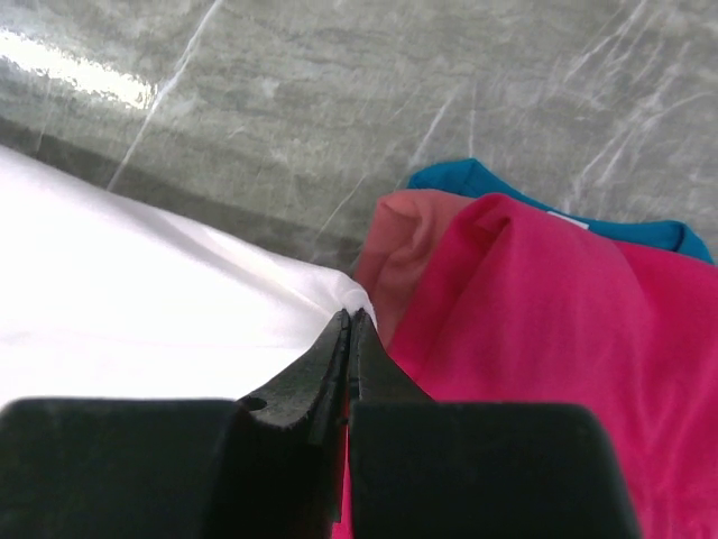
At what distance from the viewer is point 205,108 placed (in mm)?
197

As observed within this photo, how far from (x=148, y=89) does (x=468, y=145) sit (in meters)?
0.154

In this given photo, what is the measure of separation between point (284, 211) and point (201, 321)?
0.215ft

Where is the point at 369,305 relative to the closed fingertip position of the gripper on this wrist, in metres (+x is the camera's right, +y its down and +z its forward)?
(0.006, -0.003, 0.027)

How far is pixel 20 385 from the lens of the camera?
0.664 feet

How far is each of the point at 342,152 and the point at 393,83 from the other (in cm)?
4.1

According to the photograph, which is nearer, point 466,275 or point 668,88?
point 466,275

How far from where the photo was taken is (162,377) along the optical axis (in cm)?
20.7

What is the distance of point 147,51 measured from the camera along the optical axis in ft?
0.609

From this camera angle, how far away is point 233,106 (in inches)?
7.86

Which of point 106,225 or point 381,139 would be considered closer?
point 106,225

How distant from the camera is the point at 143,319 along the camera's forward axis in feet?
0.646

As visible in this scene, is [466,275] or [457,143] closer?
[466,275]

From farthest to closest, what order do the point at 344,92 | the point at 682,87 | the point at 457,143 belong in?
the point at 682,87, the point at 457,143, the point at 344,92

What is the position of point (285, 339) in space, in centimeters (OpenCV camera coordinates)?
(-3.7, 3.3, 20.1)

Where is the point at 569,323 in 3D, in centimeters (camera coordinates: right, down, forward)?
(8.8, 2.5, 19.3)

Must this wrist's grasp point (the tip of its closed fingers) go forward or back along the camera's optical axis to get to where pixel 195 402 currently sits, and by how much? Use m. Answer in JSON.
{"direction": "back", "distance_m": 0.115}

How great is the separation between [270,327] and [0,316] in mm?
117

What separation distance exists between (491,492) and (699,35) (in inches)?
12.25

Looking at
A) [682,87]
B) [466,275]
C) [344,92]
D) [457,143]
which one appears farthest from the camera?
[682,87]

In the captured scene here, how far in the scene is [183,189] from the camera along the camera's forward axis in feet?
0.674

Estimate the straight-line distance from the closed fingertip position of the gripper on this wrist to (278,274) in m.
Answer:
0.056

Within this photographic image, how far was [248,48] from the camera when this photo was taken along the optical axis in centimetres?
19.4

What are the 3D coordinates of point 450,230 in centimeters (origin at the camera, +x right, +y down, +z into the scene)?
(3.3, -1.4, 17.6)

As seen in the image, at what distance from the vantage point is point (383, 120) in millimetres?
217

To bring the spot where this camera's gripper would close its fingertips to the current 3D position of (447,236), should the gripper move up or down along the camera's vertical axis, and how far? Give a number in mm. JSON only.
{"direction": "up", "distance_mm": 31}

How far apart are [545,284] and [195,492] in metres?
0.172
